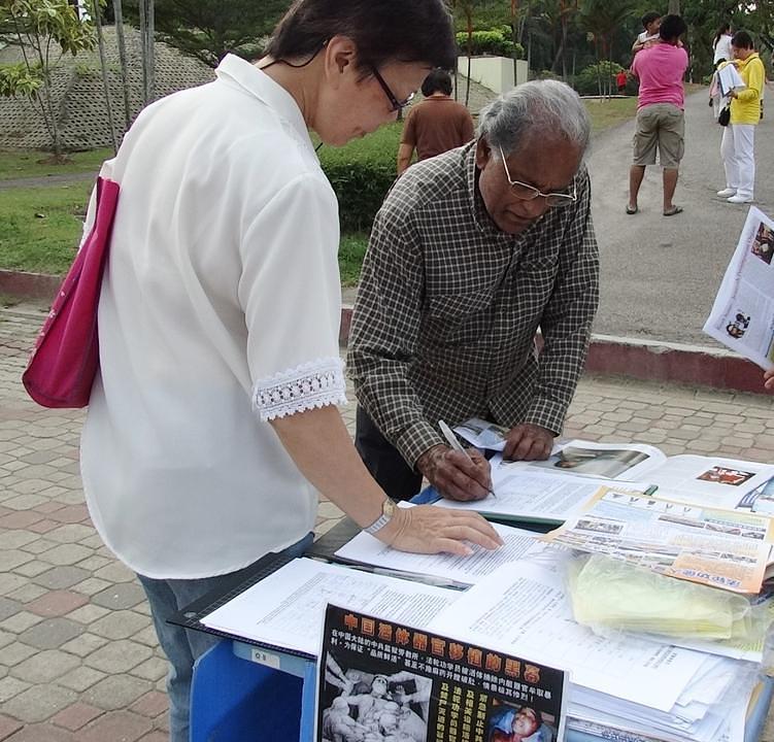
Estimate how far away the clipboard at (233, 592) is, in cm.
147.9
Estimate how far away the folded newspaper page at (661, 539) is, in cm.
159.7
